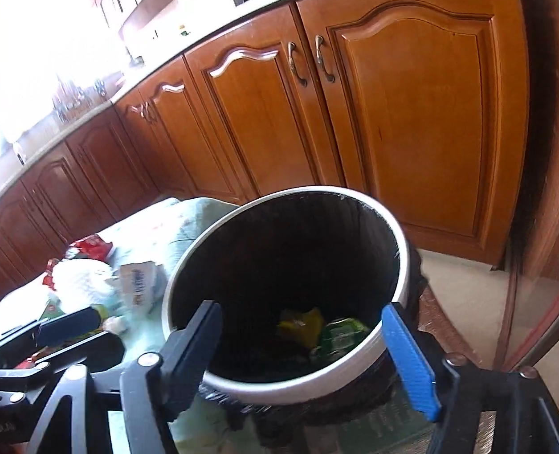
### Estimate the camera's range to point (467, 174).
Depth: 49.1cm.

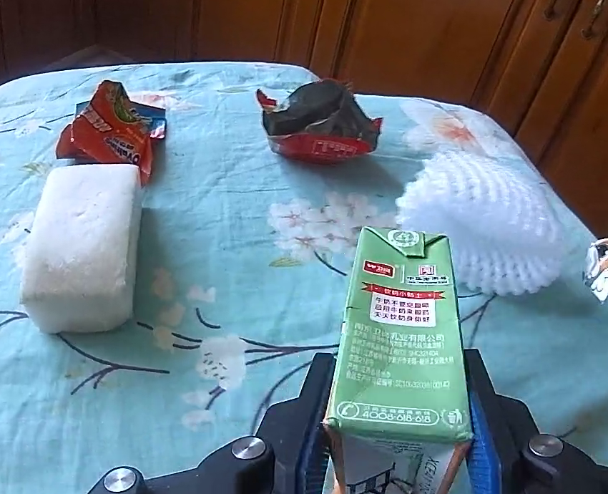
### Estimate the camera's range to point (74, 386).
Depth: 16.8cm.

